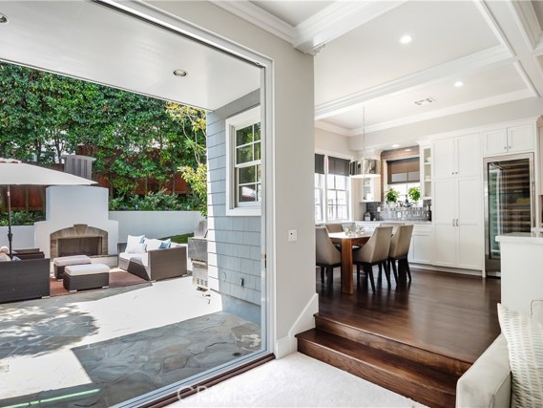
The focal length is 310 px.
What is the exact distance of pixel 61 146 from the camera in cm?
459

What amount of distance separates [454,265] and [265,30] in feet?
16.8

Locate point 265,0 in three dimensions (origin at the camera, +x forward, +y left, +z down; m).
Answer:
(2.63, 0.05, -1.70)

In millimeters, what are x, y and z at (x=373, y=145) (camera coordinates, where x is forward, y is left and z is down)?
(6980, -2242, -1281)

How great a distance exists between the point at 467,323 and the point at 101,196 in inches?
217

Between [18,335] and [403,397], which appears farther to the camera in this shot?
[18,335]

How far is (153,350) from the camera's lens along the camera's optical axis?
309 centimetres

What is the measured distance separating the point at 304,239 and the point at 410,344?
4.18 feet

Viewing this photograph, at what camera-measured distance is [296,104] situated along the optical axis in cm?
314

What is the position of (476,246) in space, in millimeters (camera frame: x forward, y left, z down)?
(5466, -3501, 718)

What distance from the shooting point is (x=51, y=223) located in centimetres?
471

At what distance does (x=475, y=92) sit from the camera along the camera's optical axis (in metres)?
5.03

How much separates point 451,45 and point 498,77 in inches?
60.6

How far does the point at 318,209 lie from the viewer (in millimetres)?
6724

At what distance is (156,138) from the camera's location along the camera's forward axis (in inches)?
237

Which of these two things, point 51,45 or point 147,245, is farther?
point 147,245

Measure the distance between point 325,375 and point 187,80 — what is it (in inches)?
138

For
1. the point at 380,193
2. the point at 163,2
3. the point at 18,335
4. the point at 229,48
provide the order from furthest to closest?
1. the point at 380,193
2. the point at 18,335
3. the point at 229,48
4. the point at 163,2

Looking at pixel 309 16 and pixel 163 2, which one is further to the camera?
pixel 309 16

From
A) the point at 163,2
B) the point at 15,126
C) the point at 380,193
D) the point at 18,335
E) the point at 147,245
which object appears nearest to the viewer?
the point at 163,2

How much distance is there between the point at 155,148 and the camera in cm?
598

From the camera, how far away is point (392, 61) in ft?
12.7

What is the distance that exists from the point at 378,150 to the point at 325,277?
3.48m
